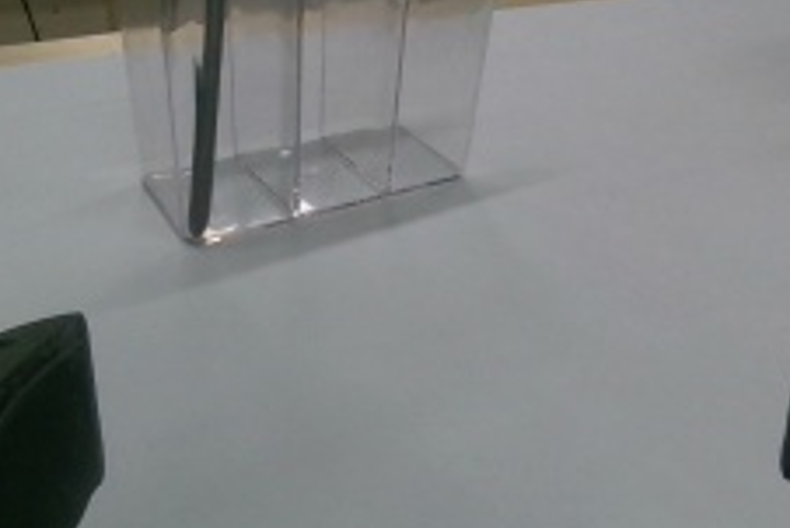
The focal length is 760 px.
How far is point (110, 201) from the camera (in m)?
0.295
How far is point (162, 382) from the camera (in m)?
0.218
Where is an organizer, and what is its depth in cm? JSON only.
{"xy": [358, 5], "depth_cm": 25.0}
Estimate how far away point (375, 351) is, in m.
0.235
